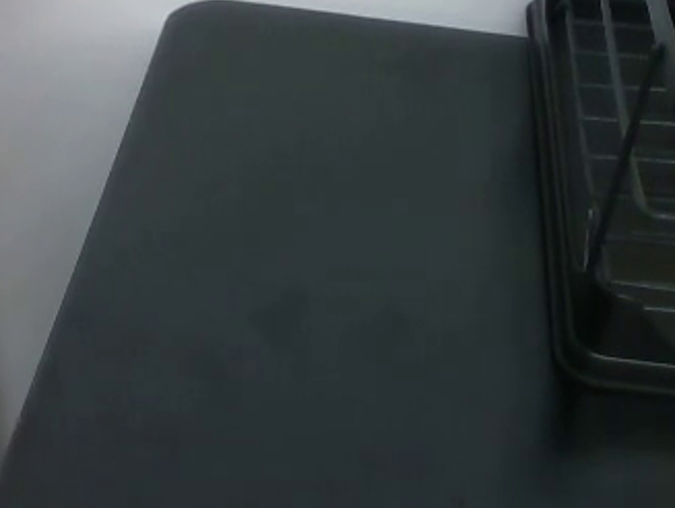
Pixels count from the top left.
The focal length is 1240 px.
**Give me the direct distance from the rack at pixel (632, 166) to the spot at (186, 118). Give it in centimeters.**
23.9

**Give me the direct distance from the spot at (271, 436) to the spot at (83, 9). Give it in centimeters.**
38.4

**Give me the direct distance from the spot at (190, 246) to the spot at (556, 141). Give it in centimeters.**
18.4

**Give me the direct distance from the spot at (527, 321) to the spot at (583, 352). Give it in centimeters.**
3.7

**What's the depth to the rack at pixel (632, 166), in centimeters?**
46.0

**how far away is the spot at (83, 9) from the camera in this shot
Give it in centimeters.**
74.7

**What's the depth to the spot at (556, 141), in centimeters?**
59.0

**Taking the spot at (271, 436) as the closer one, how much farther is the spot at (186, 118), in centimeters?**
16.1

